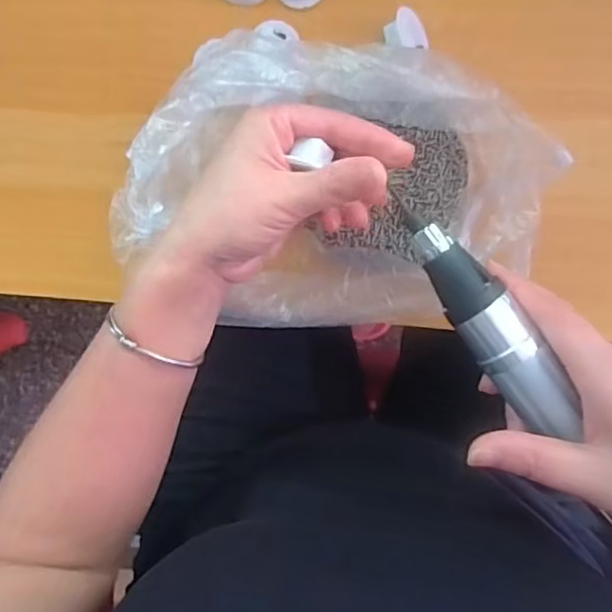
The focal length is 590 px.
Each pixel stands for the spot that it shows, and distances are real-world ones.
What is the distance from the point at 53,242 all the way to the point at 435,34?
0.29 m

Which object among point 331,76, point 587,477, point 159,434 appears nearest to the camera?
point 587,477

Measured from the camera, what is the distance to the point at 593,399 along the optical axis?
0.25 meters

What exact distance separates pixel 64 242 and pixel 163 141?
5.44 inches

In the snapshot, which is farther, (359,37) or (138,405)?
(359,37)

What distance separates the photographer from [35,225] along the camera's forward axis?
0.41 metres

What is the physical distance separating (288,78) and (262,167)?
0.06m

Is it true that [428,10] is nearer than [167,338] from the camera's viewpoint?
No

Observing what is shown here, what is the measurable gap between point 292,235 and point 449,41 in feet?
0.50

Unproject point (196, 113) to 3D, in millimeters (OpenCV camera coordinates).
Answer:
(-59, -105, 318)

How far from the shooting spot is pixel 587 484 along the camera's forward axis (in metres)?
0.25

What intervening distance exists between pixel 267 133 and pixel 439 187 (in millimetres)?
115

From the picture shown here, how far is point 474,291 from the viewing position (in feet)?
0.89

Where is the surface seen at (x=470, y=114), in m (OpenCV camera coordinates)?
(0.086, -0.101, 0.311)

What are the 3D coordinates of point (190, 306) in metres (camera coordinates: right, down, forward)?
(-0.059, 0.000, 0.299)

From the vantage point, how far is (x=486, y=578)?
237 millimetres

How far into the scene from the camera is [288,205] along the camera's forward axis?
0.900 ft

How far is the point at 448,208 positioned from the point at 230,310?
14.1cm

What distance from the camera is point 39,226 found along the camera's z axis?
15.99 inches

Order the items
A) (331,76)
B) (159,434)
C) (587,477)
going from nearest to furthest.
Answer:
(587,477), (331,76), (159,434)

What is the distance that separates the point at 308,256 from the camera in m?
0.36

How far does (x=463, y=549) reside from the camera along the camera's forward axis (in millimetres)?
253
